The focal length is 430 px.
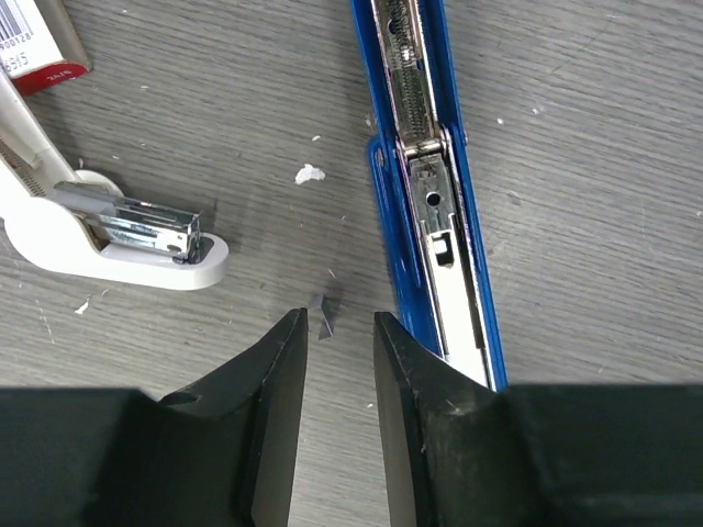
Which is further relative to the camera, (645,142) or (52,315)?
(52,315)

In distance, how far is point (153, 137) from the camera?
5.97 inches

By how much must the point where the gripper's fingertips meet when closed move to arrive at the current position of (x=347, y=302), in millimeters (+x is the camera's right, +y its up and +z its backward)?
(3, 5, -17)

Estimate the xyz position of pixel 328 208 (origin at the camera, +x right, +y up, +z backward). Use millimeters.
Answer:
(-6, 22, -156)

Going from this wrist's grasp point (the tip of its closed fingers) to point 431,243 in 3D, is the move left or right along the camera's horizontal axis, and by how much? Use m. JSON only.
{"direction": "right", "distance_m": 0.028}

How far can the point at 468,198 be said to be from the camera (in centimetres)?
12.9

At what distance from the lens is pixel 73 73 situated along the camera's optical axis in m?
0.142

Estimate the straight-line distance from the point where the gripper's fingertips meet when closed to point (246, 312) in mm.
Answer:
42

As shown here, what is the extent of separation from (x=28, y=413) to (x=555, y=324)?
6.69 inches

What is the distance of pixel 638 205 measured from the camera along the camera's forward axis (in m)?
0.152

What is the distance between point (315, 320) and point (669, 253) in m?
0.133

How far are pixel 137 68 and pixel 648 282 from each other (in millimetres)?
198

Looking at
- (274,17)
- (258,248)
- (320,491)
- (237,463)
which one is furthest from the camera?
(320,491)

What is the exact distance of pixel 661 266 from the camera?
15.8cm

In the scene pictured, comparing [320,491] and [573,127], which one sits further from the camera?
[320,491]

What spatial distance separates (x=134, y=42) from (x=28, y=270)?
3.84 inches

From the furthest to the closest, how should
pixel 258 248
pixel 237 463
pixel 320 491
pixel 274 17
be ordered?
pixel 320 491, pixel 258 248, pixel 274 17, pixel 237 463

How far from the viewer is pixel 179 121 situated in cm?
15.0

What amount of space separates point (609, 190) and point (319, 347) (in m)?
0.121

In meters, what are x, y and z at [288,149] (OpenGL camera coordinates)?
(-0.020, 0.042, -0.151)

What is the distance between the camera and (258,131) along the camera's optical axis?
0.150m

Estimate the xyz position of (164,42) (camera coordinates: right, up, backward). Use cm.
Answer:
(-6.1, 7.5, -14.2)

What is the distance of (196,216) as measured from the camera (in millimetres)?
144

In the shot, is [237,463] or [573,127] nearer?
[237,463]

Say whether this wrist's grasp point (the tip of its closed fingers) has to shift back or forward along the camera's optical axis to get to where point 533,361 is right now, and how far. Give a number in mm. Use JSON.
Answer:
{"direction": "forward", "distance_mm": 21}

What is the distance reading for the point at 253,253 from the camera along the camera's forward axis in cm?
16.3

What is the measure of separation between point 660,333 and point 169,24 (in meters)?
0.210
